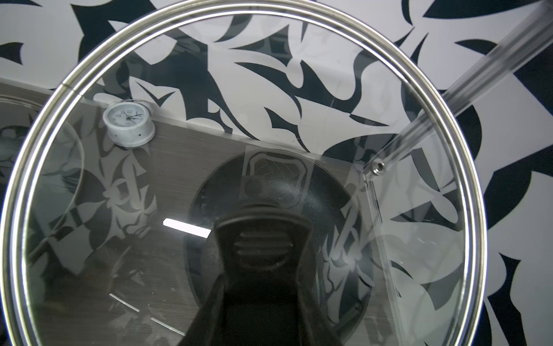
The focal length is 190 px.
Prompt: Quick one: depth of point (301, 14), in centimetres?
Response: 13.8 cm

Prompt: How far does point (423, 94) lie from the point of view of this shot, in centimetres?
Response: 14.3 cm

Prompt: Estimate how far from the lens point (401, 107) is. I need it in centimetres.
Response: 43.5 cm

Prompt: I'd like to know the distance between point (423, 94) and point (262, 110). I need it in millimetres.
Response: 362 mm

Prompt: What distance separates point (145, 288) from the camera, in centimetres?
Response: 32.0 cm

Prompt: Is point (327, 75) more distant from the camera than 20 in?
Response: no

